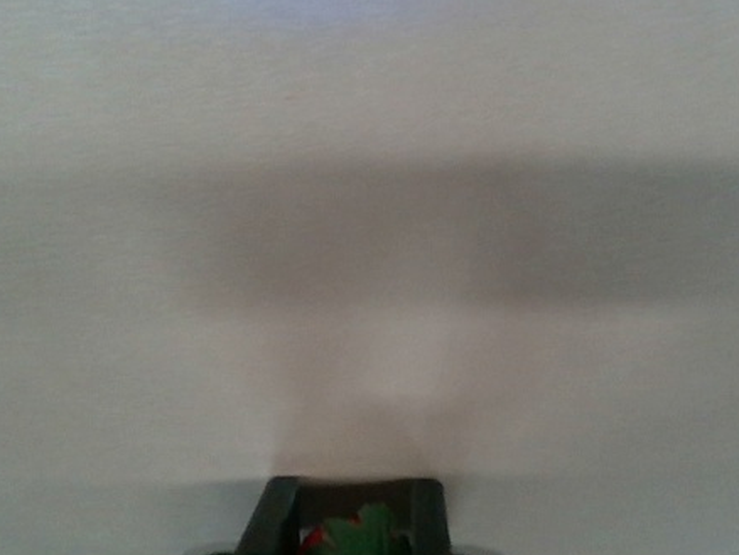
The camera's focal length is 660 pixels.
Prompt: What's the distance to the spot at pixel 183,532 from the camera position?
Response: around 15.6 cm

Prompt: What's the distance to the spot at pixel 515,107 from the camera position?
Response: around 12.4 cm

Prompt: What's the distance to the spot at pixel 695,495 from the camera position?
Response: around 14.9 cm

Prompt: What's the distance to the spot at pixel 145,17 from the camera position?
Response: around 12.2 cm

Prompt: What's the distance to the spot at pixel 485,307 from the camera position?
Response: around 13.7 cm

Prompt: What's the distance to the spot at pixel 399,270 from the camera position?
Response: around 13.5 cm

